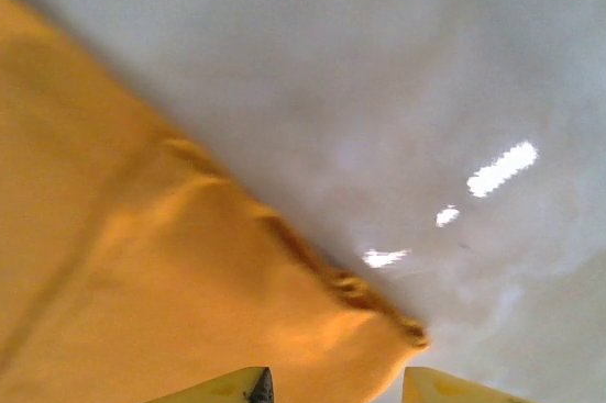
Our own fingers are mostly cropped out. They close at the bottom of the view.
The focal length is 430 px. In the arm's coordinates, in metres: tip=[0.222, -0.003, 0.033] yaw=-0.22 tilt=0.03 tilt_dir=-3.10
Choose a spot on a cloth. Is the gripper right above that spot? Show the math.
Cloth: at (140, 280)
Where the gripper would land: (339, 304)
Error right in the picture ≈ -0.056 m
Error up in the picture ≈ 0.005 m
Picture right, in the arm's axes = (cos(yaw), sin(yaw)) = (cos(-0.22), sin(-0.22)) = (0.976, -0.218)
Picture up, in the arm's axes = (-sin(yaw), cos(yaw)) = (0.218, 0.976)
Move = error right × picture right + error up × picture up = -0.056 × (0.976, -0.218) + 0.005 × (0.218, 0.976) = (-0.054, 0.017) m
New position = tip + move = (0.222, -0.003) + (-0.054, 0.017) = (0.168, 0.014) m
Length of the move = √((-0.054)² + 0.017²) = 0.057 m
Lined up (within 0.02 m)? 0.057 ≥ 0.02, so no
